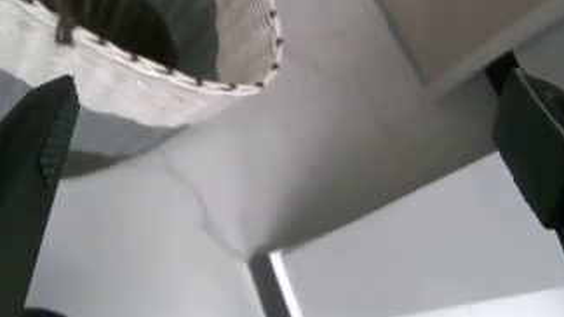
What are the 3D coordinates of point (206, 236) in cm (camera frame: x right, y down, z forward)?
(-12.8, 12.8, 95.8)

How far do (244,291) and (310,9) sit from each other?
0.637 m

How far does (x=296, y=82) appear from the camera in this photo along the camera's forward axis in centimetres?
115.4

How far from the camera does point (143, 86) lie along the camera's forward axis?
566 mm

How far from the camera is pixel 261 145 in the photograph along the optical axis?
41.81 inches

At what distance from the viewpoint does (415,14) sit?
1.271 metres

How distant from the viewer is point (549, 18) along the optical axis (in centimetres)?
105.4

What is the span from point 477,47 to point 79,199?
0.841m

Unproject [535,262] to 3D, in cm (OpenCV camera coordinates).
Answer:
(21.5, 8.7, 50.4)

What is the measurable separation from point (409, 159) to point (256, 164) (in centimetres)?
35.9

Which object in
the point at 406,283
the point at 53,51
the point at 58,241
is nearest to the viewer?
the point at 53,51

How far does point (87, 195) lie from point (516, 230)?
2.116 feet

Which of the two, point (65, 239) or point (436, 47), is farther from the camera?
point (436, 47)

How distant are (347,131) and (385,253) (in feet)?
1.735

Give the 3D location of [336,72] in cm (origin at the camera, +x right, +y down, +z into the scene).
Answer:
(11.7, -18.7, 121.0)

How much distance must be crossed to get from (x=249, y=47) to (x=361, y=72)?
2.002 feet

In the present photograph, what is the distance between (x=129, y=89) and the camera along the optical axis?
0.579 meters

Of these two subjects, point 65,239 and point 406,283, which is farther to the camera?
point 65,239

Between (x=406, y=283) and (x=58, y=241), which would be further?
(x=58, y=241)

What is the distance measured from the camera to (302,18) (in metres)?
1.226

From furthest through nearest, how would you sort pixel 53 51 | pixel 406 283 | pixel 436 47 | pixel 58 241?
pixel 436 47 > pixel 58 241 > pixel 406 283 > pixel 53 51

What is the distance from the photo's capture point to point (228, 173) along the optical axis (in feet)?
3.331

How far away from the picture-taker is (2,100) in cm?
65.1
